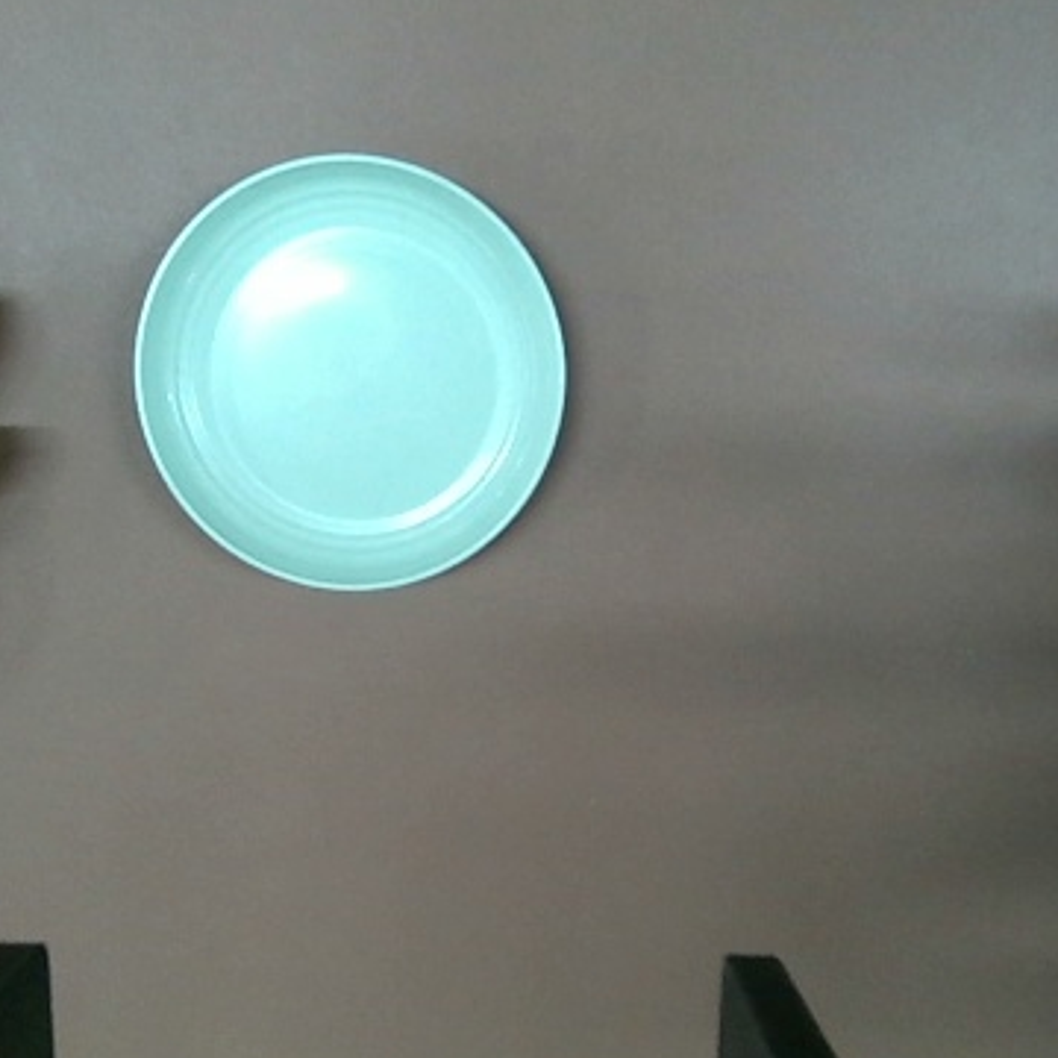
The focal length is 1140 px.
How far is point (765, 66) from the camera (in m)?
0.514
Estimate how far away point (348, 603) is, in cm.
57.4
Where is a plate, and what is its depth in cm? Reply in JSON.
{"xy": [348, 333], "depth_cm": 53.8}
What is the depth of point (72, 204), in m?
0.527
